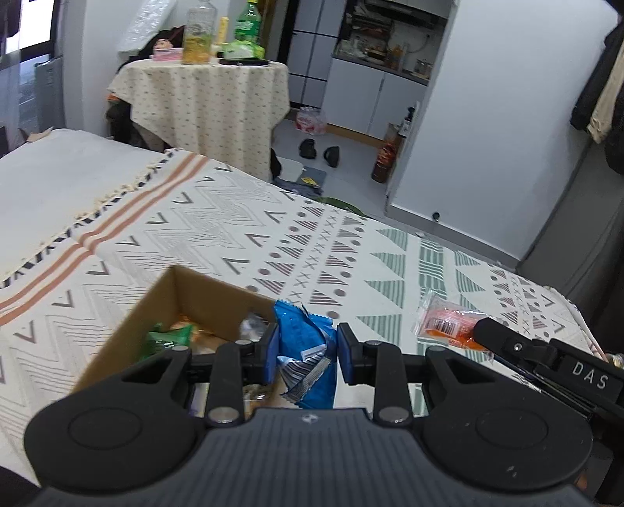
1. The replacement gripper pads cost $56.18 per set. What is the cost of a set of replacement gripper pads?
A set of replacement gripper pads costs $56.18.
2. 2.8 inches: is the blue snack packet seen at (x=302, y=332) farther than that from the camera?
Yes
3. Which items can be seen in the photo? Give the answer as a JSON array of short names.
["blue packet", "cardboard box", "orange and clear packet", "patterned cloth", "cloth-covered table", "bottles", "dark shoes", "white cabinets", "black gripper"]
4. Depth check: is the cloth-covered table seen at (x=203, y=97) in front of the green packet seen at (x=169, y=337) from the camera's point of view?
No
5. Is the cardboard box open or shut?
Open
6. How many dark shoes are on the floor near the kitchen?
There are two dark shoes on the floor.
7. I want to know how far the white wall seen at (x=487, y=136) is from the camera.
Roughly 44.7 inches
